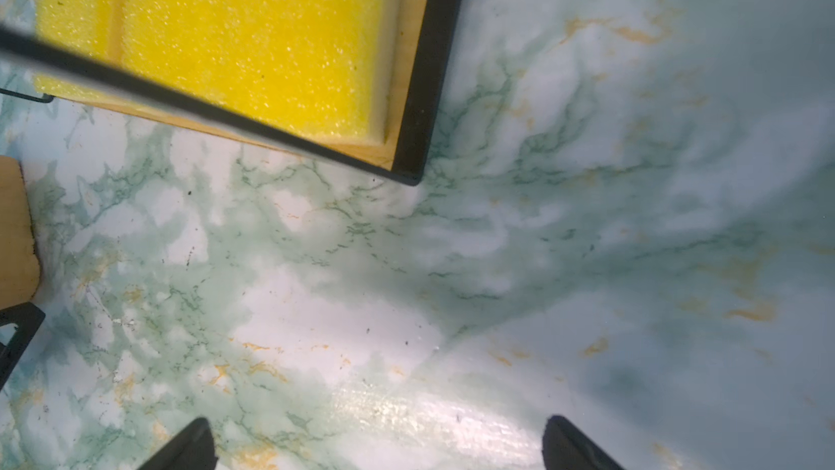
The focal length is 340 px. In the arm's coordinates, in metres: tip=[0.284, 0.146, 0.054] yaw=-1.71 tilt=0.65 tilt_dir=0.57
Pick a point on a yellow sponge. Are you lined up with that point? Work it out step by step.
Yellow sponge: at (260, 28)
Spot straight below the gripper: (423, 379)
Error right in the picture ≈ -0.050 m
Error up in the picture ≈ 0.125 m
Picture right, in the arm's axes = (cos(yaw), sin(yaw)) = (cos(-1.71), sin(-1.71)) = (-0.139, -0.990)
Picture up, in the arm's axes = (-sin(yaw), cos(yaw)) = (0.990, -0.139)
Move = error right * picture right + error up * picture up = -0.050 * (-0.139, -0.990) + 0.125 * (0.990, -0.139) = (0.131, 0.032) m
Goal = tip + move = (0.284, 0.146) + (0.131, 0.032) = (0.415, 0.178) m
Distance to move = sqrt(0.131^2 + 0.032^2) = 0.135 m
Lined up (within 0.02 m)? 0.135 >= 0.02, so no
